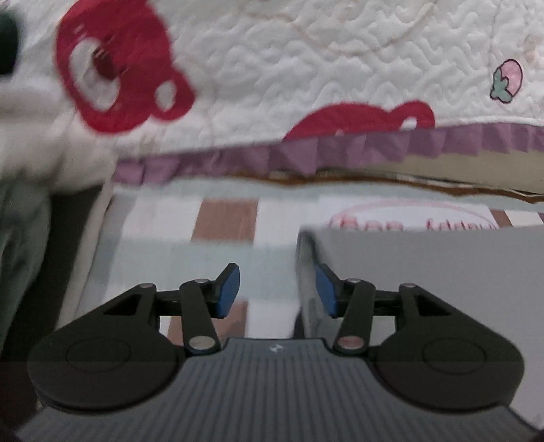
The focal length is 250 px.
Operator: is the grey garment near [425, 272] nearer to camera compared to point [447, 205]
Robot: yes
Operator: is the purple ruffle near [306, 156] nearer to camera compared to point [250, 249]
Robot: no
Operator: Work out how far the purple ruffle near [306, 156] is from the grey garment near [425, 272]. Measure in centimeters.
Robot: Just about 19.7cm.
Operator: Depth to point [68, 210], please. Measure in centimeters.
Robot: 19.5cm.
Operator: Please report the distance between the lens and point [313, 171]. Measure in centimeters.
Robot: It's about 32.4cm away.
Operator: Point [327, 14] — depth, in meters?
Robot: Point [327, 14] sits about 0.201m away.
